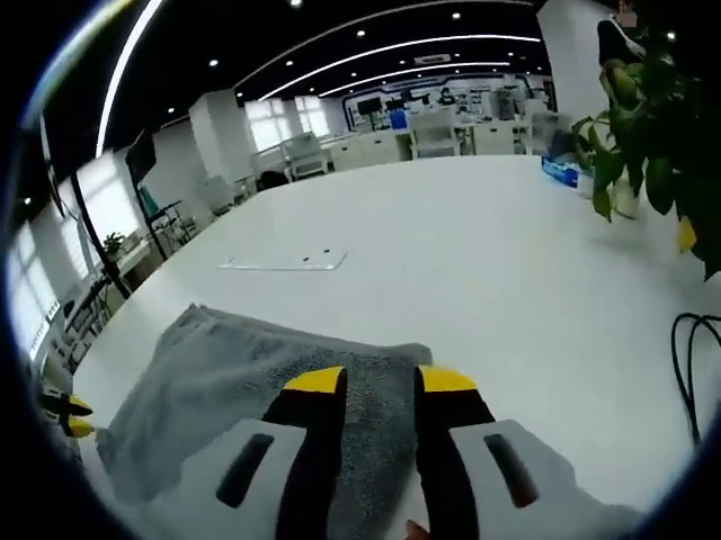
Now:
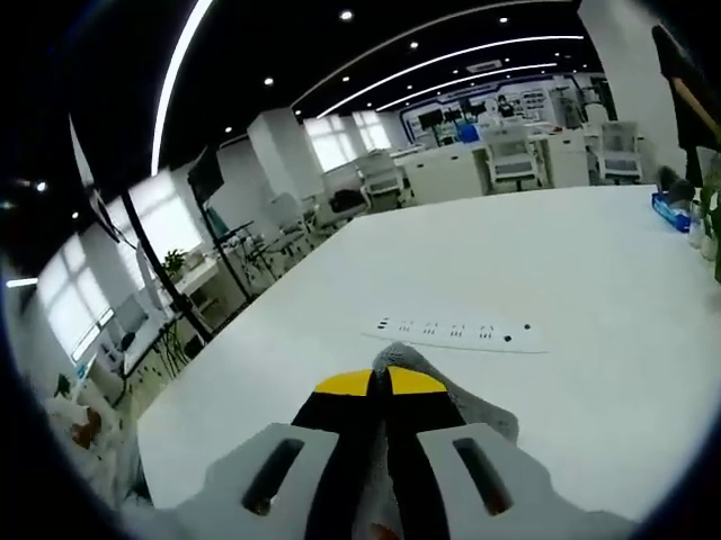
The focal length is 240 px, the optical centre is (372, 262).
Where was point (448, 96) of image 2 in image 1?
[393, 86]
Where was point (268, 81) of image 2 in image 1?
[213, 63]
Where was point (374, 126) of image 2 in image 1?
[315, 112]
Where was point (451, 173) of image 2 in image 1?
[373, 157]
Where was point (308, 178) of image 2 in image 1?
[241, 160]
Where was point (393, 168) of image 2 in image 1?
[319, 151]
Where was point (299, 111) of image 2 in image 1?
[240, 94]
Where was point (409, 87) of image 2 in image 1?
[353, 74]
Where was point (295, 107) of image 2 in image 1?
[237, 89]
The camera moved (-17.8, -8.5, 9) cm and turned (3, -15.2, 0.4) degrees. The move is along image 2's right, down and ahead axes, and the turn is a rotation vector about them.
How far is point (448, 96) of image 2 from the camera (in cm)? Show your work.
Same point in image 1: (393, 86)
Lens distortion: too large to triangulate
Depth by eye ≈ 486.3 cm
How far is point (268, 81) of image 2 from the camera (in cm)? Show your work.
Same point in image 1: (213, 63)
Lens distortion: too large to triangulate
Depth by eye ≈ 255.0 cm
